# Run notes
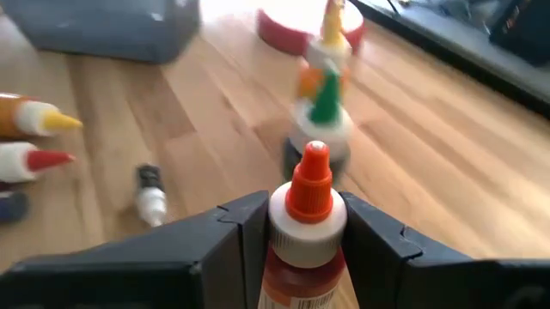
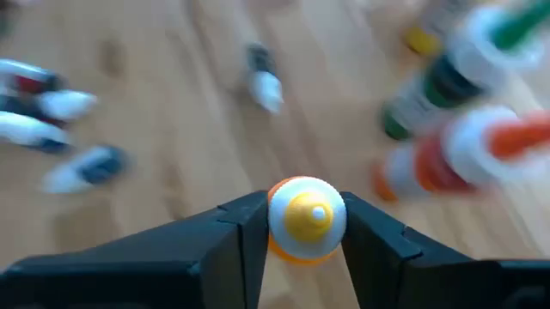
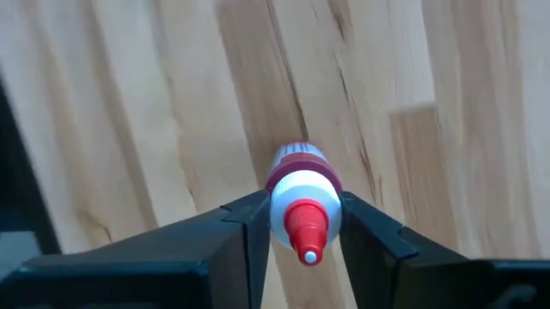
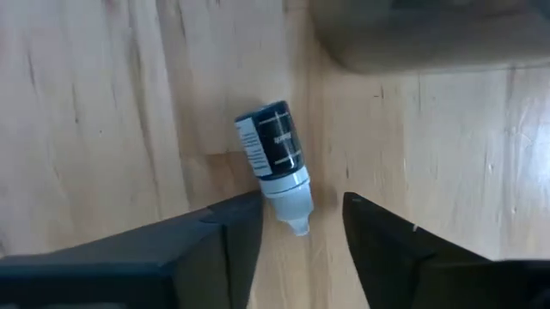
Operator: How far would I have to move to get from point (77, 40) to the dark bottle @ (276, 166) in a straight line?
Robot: 0.083 m
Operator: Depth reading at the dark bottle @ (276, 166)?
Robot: 0.093 m
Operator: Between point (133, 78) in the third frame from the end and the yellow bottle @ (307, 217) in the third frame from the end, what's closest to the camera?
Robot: the yellow bottle @ (307, 217) in the third frame from the end
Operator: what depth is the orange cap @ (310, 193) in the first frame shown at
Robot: 0.082 m
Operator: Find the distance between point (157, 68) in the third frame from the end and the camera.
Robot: 0.210 m
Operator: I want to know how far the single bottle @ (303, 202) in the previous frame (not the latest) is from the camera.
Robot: 0.095 m
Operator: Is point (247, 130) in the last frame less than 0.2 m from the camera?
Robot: yes
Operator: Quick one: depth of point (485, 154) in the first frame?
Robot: 0.254 m
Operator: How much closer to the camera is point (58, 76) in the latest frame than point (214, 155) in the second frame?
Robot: 0.098 m
